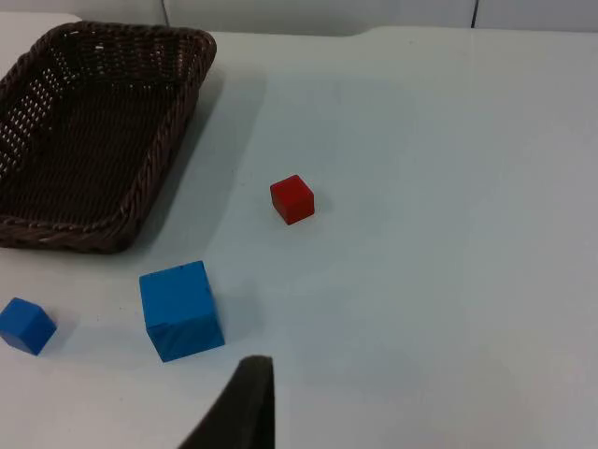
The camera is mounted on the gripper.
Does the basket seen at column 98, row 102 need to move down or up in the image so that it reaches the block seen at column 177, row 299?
down
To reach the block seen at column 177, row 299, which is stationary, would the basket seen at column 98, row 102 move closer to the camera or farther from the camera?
closer
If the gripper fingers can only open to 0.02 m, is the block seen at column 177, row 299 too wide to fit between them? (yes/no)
yes
